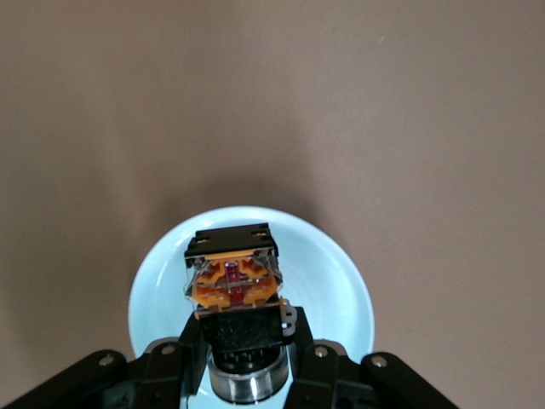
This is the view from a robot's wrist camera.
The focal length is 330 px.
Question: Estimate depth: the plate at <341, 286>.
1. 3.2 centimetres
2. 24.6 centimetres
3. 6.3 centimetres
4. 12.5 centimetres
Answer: 2

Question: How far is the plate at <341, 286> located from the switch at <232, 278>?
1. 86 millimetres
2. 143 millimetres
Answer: 2

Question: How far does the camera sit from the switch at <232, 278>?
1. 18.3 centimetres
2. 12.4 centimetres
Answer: 2

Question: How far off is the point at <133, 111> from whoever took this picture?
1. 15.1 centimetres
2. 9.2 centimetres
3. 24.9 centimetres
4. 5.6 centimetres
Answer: 3

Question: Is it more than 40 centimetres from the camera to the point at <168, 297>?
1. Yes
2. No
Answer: 2

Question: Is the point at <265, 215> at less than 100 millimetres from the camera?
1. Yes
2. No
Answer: 2

